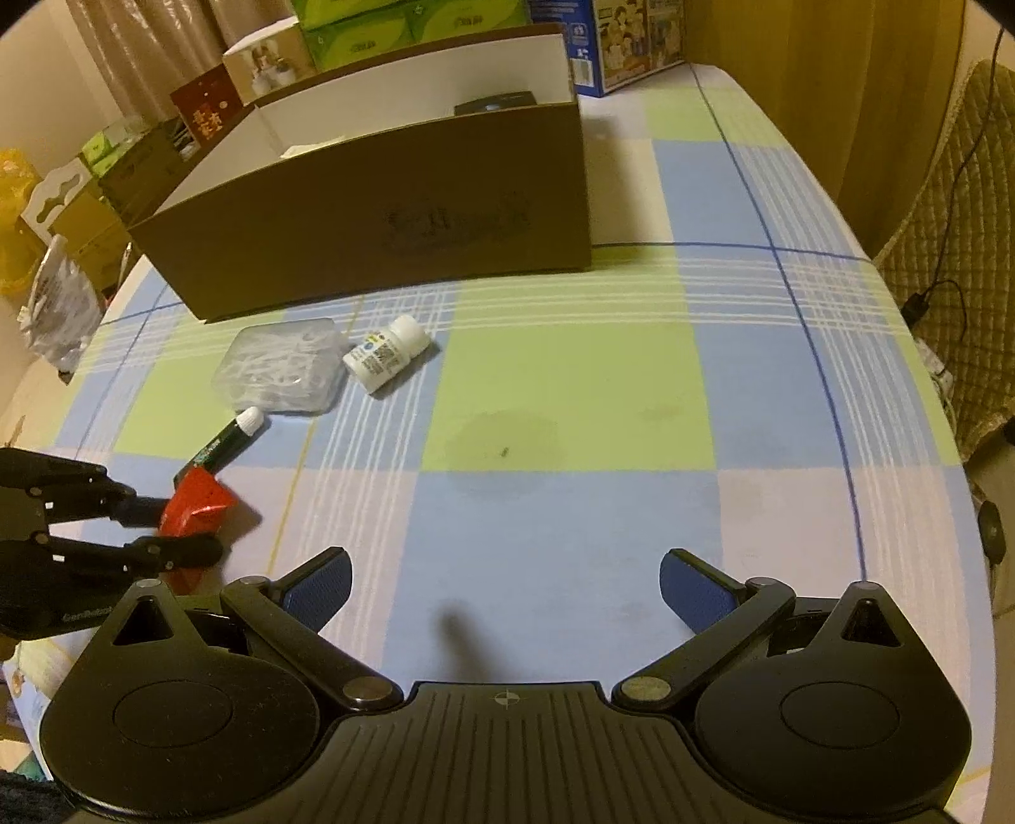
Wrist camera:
the small white bottle overall length: 5 cm
the white cap at (x=403, y=327) distance from lens: 27 cm
